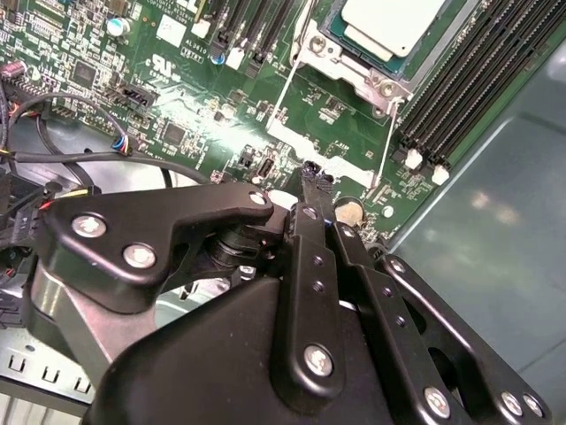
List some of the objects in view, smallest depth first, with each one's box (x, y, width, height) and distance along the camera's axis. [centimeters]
- black memory slot: [210, 0, 41, 58], 17.5 cm
- black memory slot: [402, 0, 107, 136], 18.0 cm
- black memory slot: [244, 0, 28, 44], 18.3 cm
- black memory slot: [439, 0, 127, 159], 18.6 cm
- black memory slot: [246, 0, 49, 78], 18.7 cm
- black memory slot: [413, 0, 126, 151], 18.9 cm
- black cable: [9, 93, 118, 44], 19.5 cm
- black cable: [36, 116, 59, 71], 20.8 cm
- green circuit board: [0, 0, 564, 242], 20.9 cm
- black cable: [161, 168, 12, 20], 23.2 cm

